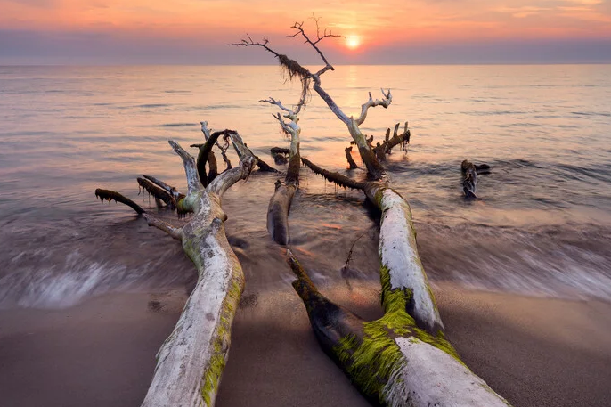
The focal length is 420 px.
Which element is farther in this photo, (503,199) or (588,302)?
(503,199)

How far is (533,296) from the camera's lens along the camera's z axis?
5.57 metres

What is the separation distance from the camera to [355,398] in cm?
356

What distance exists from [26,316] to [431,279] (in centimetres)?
524

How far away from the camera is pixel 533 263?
6.63 meters

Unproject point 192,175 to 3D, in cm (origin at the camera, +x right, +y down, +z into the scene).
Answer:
(-231, -59, 869)

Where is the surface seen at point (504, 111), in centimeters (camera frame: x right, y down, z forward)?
(1551, -717, 3173)

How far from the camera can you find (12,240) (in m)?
7.73

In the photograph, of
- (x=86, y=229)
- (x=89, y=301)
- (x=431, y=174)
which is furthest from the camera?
(x=431, y=174)

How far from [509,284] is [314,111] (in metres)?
31.4

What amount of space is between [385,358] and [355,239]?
4230 millimetres

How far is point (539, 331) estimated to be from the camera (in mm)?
4654

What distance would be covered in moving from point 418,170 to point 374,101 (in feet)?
9.19

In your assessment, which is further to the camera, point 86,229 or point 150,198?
point 150,198

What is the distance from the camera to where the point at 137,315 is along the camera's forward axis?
5.14 m

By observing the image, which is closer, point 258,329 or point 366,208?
point 258,329

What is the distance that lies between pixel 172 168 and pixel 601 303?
12.8 m

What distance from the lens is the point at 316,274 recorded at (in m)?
6.12

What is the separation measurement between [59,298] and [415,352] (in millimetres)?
4717

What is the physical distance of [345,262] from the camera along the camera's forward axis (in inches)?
261

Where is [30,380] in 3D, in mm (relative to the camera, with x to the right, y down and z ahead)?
(-2480, 1590, 3993)

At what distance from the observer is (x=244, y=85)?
7663 cm

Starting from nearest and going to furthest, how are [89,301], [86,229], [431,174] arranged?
[89,301], [86,229], [431,174]
